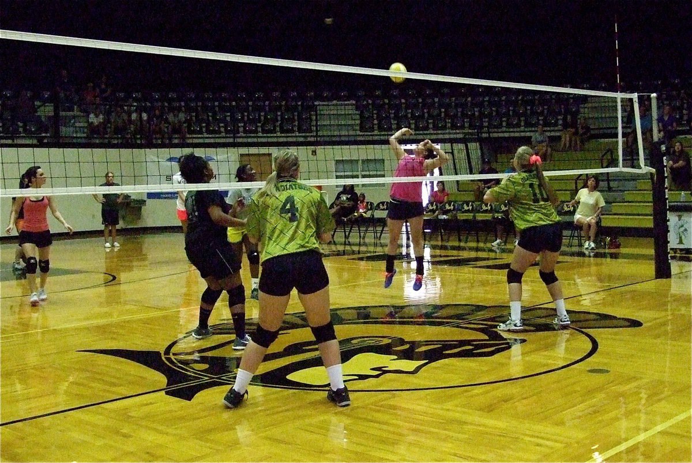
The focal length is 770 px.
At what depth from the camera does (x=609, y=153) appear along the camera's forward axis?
1870cm

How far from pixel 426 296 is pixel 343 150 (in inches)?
506

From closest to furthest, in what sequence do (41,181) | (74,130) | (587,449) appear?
1. (587,449)
2. (41,181)
3. (74,130)

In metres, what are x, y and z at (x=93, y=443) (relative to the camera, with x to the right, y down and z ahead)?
(-1.43, 1.21, 4.35)

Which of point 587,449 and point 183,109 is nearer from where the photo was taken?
point 587,449

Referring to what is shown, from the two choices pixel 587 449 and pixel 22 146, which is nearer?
pixel 587 449

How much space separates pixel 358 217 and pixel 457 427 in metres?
13.8

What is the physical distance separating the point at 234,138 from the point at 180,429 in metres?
13.8

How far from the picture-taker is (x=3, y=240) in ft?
73.4

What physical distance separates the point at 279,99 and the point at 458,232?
8063 mm

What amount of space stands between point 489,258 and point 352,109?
28.0 ft

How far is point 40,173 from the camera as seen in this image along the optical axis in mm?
9250

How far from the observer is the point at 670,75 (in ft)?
66.3

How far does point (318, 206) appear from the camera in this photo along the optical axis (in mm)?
4930

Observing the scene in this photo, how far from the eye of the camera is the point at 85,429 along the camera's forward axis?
461 cm

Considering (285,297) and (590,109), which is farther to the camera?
(590,109)

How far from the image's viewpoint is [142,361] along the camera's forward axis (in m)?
6.41

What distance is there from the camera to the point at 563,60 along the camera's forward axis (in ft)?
70.8

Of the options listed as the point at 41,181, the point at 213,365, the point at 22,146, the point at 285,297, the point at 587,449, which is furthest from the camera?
the point at 22,146

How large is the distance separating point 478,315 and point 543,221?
59.0 inches

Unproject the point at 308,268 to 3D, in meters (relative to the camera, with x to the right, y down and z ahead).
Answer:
(-0.24, 0.23, 4.79)

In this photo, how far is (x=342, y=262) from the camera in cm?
1398

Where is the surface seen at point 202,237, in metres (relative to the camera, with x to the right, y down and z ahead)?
(-1.22, 0.05, 6.52)
